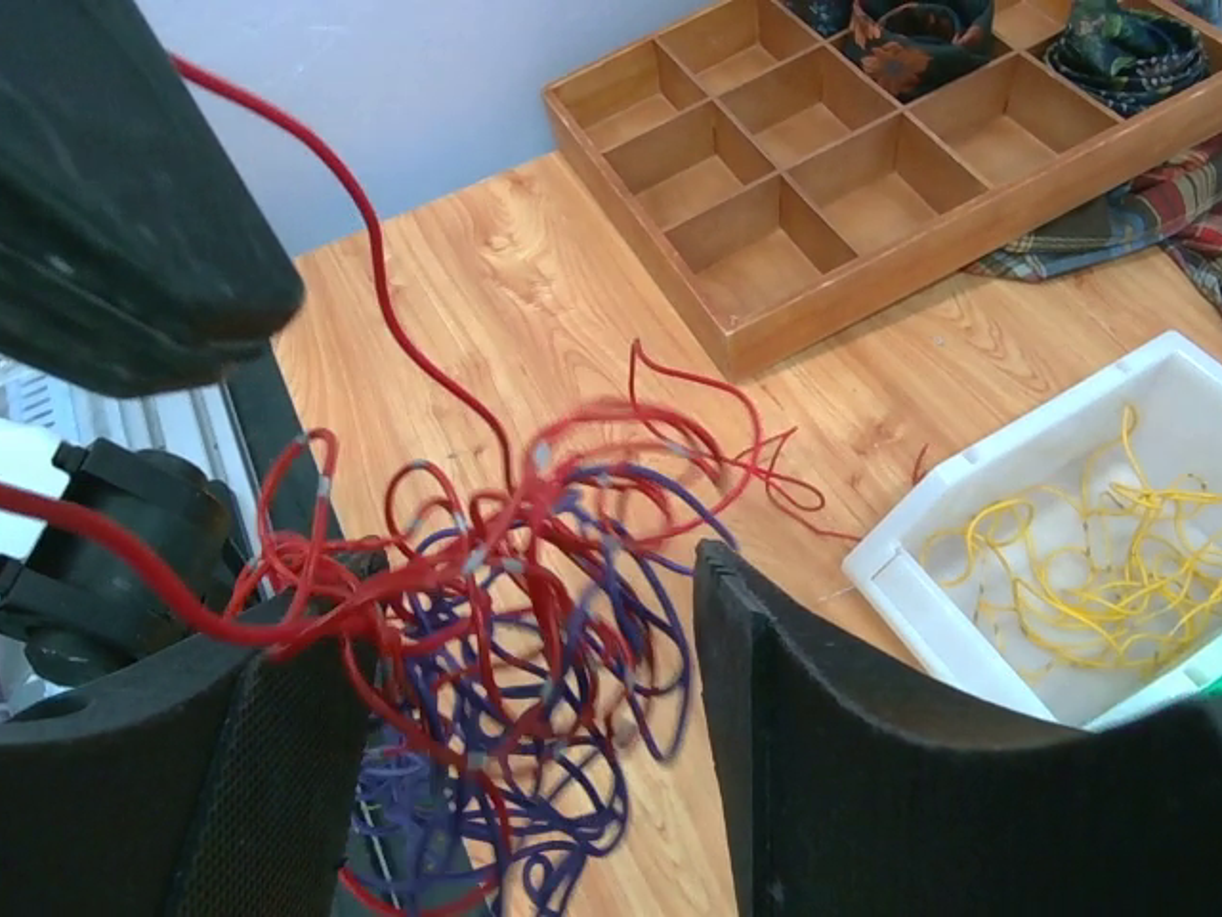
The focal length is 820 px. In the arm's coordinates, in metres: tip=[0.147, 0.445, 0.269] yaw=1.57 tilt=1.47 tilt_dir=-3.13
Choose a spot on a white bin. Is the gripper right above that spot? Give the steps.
White bin: pixel (1215, 430)
Going straight down, the gripper lands at: (614, 825)
Error right in the image ≈ 0.277 m
Error up in the image ≈ 0.150 m
Image right, in the arm's axes = (cos(yaw), sin(yaw)) = (cos(1.57), sin(1.57)) = (0.001, 1.000)
Image up, in the arm's axes = (-sin(yaw), cos(yaw)) = (-1.000, 0.001)
Move = error right × image right + error up × image up = 0.277 × (0.001, 1.000) + 0.150 × (-1.000, 0.001) = (-0.150, 0.277) m
New position = tip + move = (0.147, 0.445) + (-0.150, 0.277) = (-0.003, 0.722) m
Distance to move = √((-0.150)² + 0.277²) = 0.315 m
Lined up (within 0.02 m)? 0.315 ≥ 0.02, so no
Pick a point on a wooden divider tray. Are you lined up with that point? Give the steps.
Wooden divider tray: pixel (804, 195)
Going straight down, the gripper lands at: (614, 825)
Error right in the image ≈ 0.121 m
Error up in the image ≈ 0.328 m
Image right, in the arm's axes = (cos(yaw), sin(yaw)) = (cos(1.57), sin(1.57)) = (0.001, 1.000)
Image up, in the arm's axes = (-sin(yaw), cos(yaw)) = (-1.000, 0.001)
Move = error right × image right + error up × image up = 0.121 × (0.001, 1.000) + 0.328 × (-1.000, 0.001) = (-0.328, 0.121) m
New position = tip + move = (0.147, 0.445) + (-0.328, 0.121) = (-0.181, 0.566) m
Distance to move = √((-0.328)² + 0.121²) = 0.350 m
Lined up (within 0.02 m)? 0.350 ≥ 0.02, so no
